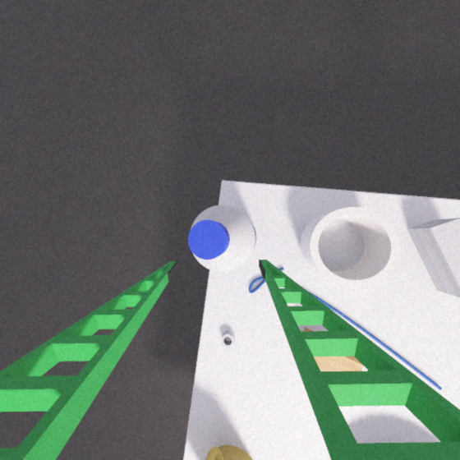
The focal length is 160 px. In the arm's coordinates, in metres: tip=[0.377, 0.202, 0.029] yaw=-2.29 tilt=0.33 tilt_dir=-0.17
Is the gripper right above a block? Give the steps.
Block: at (440, 252)
Where the gripper would land: (225, 259)
Offset right in the picture ~ 0.236 m
Offset up in the picture ~ -0.004 m
Picture right, in the arm's axes = (cos(yaw), sin(yaw)) = (cos(-2.29), sin(-2.29)) = (-0.659, -0.752)
Picture up, in the arm's axes = (-sin(yaw), cos(yaw)) = (0.752, -0.659)
Move = offset right * picture right + offset up * picture up = 0.236 * (-0.659, -0.752) + (-0.004) * (0.752, -0.659) = (-0.159, -0.175) m
Target = tip + move = (0.377, 0.202) + (-0.159, -0.175) = (0.218, 0.027) m
Distance to move = sqrt((-0.159)**2 + (-0.175)**2) = 0.236 m
Lined up (within 0.02 m)? 0.236 >= 0.02, so no
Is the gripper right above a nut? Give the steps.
Nut: at (226, 342)
Where the gripper would land: (225, 259)
Offset right in the picture ~ -0.025 m
Offset up in the picture ~ -0.147 m
Picture right, in the arm's axes = (cos(yaw), sin(yaw)) = (cos(-2.29), sin(-2.29)) = (-0.659, -0.752)
Picture up, in the arm's axes = (-sin(yaw), cos(yaw)) = (0.752, -0.659)
Move = offset right * picture right + offset up * picture up = -0.025 * (-0.659, -0.752) + (-0.147) * (0.752, -0.659) = (-0.094, 0.116) m
Target = tip + move = (0.377, 0.202) + (-0.094, 0.116) = (0.283, 0.318) m
Distance to move = sqrt((-0.094)**2 + 0.116**2) = 0.149 m
Lined up (within 0.02 m)? 0.149 >= 0.02, so no
